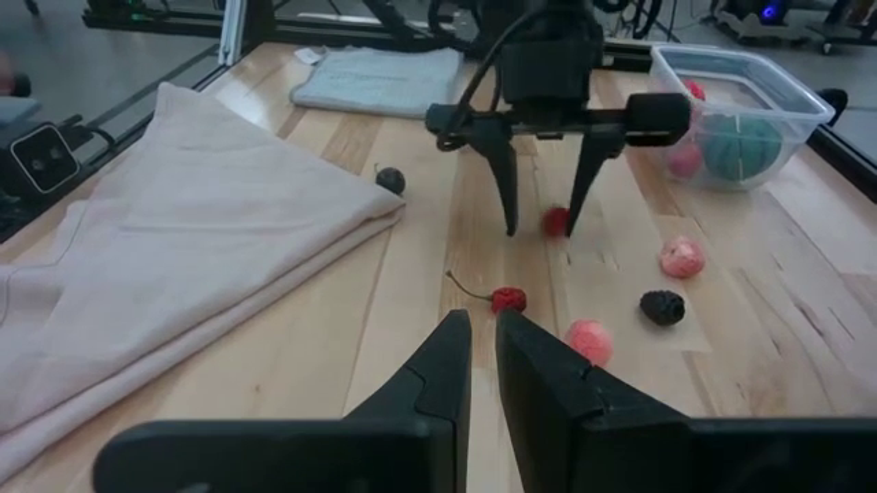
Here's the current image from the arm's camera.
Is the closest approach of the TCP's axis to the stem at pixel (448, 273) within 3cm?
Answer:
No
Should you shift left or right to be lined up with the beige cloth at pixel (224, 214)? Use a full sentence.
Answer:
To center on the beige cloth, the arm must translate left.
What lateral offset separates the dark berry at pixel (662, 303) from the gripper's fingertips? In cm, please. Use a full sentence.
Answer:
The left-right offset of the dark berry at pixel (662, 303) with respect to the end effector is 13.1cm right.
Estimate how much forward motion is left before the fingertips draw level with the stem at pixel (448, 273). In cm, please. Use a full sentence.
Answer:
Projected onto the approach axis, the distance from the fingertips to the stem at pixel (448, 273) comes to 19.3cm.
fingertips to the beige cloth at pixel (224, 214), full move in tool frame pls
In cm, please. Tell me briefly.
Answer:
It's 17.9cm left, 4.0cm down and 23.4cm forward.
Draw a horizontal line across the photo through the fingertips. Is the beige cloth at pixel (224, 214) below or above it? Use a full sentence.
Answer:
The beige cloth at pixel (224, 214) appears above the fingertips in the photo.
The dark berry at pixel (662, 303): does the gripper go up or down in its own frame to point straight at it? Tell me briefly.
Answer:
Move the gripper down.
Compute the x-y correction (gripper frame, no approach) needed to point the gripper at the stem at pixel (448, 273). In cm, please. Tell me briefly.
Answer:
Move 0.5cm left and 7.1cm down.
